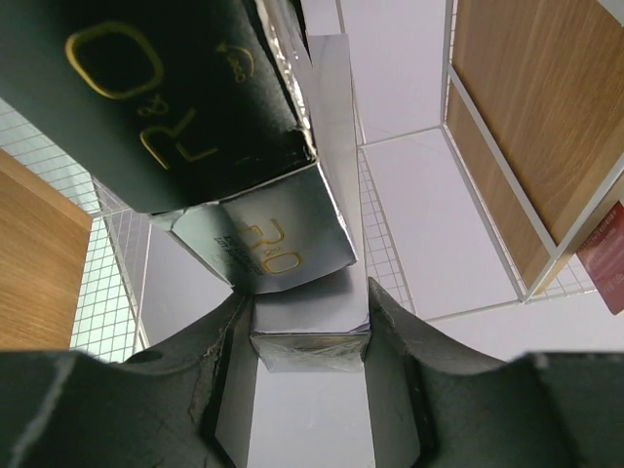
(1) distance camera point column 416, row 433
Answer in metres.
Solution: 0.066
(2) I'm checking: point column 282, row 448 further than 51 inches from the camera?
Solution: no
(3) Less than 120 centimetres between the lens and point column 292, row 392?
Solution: yes
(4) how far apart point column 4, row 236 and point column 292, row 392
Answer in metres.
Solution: 0.396
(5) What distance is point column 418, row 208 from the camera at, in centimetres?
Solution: 49.6
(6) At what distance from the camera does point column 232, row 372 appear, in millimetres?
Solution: 92
